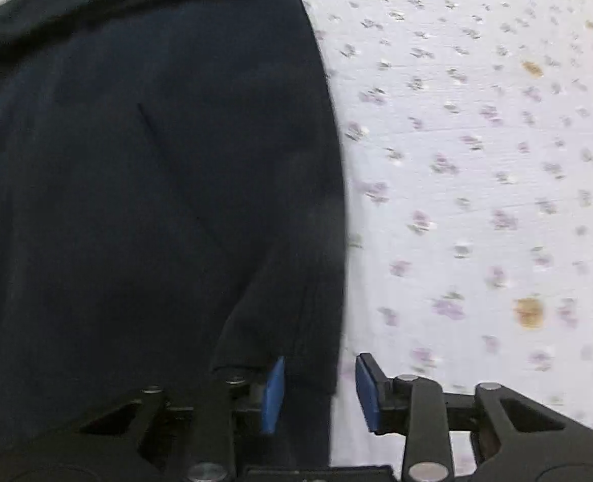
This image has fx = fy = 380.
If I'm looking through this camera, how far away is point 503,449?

5.5 cm

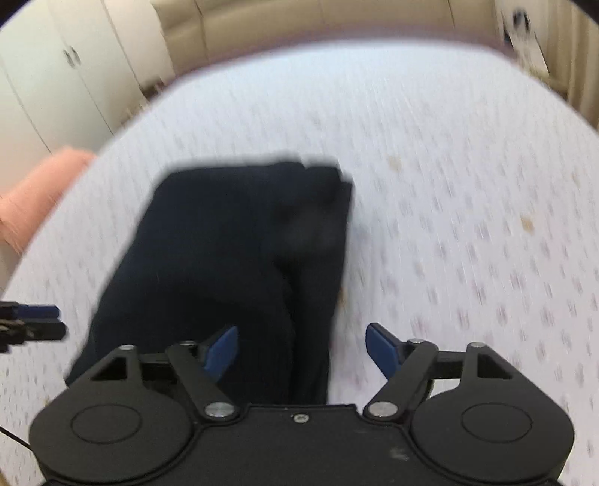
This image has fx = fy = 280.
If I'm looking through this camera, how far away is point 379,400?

6.4 cm

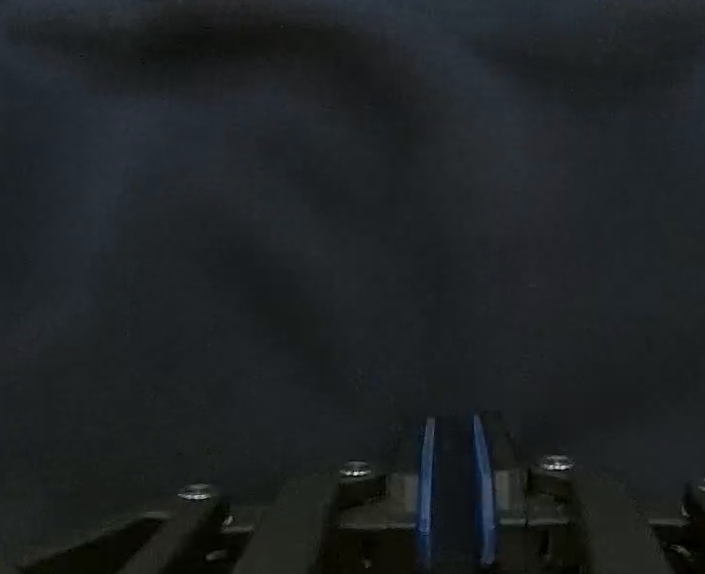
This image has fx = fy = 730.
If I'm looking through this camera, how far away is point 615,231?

17.4 cm

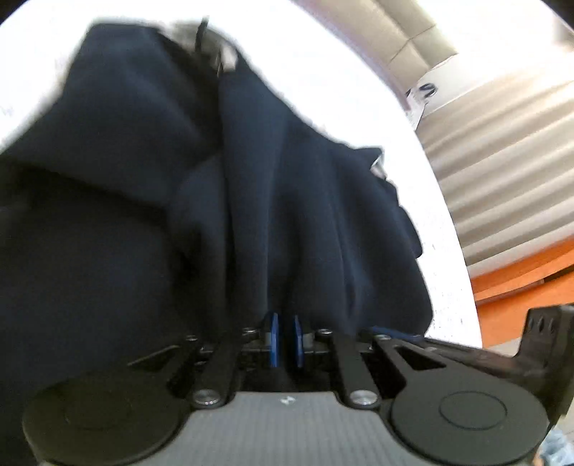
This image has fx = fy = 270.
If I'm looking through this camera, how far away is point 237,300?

13.1 cm

